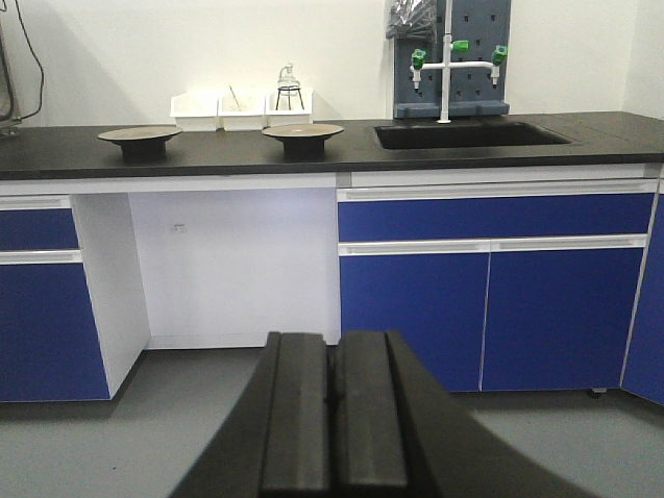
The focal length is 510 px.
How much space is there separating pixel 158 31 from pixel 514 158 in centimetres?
132.9

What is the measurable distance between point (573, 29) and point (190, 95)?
4.552ft

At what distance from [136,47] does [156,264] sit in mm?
789

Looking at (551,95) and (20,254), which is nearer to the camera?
(20,254)

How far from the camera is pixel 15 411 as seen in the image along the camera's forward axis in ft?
5.237

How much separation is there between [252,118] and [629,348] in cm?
131.2

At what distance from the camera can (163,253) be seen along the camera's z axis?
1730 millimetres

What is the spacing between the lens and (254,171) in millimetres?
1241

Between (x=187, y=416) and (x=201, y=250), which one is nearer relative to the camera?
(x=187, y=416)

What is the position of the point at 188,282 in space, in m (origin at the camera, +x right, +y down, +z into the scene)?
(-0.490, 0.116, 1.769)

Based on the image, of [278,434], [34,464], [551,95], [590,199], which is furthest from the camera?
[551,95]

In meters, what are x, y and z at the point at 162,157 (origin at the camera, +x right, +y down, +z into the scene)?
(-0.442, -0.237, 1.345)

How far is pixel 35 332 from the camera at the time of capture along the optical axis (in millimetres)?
1424

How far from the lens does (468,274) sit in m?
1.352

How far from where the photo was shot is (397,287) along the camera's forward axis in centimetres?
136.8

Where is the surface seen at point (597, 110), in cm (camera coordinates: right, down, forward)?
(98.7, -51.4, 192.4)

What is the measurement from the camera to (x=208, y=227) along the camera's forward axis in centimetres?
169.7

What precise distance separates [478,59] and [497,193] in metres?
0.770

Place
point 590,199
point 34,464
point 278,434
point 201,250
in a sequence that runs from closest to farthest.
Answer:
point 278,434
point 590,199
point 34,464
point 201,250

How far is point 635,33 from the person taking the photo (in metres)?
1.816

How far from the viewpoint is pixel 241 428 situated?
8.3 cm

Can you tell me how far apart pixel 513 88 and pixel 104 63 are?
1491mm

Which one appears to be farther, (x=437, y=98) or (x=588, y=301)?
(x=437, y=98)
